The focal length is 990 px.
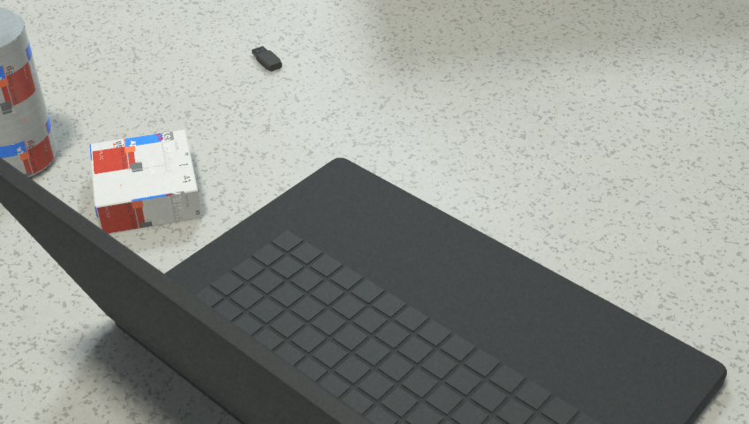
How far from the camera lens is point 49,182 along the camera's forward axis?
30.29 inches

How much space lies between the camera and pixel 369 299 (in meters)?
0.654

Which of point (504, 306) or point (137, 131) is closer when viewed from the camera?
point (504, 306)

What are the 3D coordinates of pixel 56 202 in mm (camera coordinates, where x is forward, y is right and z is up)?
(436, -141, 4)

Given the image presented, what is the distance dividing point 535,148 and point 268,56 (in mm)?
261

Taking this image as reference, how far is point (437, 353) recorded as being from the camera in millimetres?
618

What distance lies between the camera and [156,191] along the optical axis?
0.718 metres

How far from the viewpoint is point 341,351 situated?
620 millimetres

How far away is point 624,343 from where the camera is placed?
0.626m

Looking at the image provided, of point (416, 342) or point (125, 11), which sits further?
point (125, 11)

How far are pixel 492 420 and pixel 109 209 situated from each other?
12.44 inches

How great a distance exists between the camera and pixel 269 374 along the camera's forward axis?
365 millimetres

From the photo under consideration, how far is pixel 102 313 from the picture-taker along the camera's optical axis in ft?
2.176

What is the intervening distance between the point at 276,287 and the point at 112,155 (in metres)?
0.184

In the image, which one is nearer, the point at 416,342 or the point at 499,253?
the point at 416,342

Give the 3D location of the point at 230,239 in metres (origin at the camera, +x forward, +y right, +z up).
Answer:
(0.701, -0.103, -0.020)

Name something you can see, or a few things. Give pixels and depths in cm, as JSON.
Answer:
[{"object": "box", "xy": [144, 182], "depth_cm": 72.6}, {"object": "laptop", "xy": [374, 315], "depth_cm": 64.3}]

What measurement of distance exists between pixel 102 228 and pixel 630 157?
41.3cm
